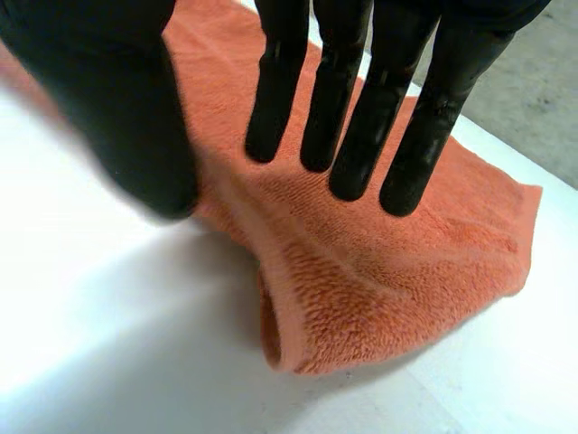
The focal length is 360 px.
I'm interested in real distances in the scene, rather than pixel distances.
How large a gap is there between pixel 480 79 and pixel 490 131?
0.09 meters

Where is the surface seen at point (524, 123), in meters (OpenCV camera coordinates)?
(0.371, -0.141, 0.549)

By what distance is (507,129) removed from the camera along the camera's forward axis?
0.56 metres

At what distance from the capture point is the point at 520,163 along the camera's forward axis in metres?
0.52

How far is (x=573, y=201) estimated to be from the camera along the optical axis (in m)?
0.47

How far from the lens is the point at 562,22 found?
1.612 feet

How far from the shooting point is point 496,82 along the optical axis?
0.56 m

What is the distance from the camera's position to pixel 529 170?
50.4 cm

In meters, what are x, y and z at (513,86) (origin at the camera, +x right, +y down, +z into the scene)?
(0.352, -0.198, 0.545)

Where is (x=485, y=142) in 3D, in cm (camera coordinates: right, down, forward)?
(29.8, -10.7, 52.8)

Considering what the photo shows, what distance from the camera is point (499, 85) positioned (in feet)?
1.82

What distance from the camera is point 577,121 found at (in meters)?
0.51

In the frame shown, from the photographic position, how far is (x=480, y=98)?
22.79 inches

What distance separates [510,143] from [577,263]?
333 mm
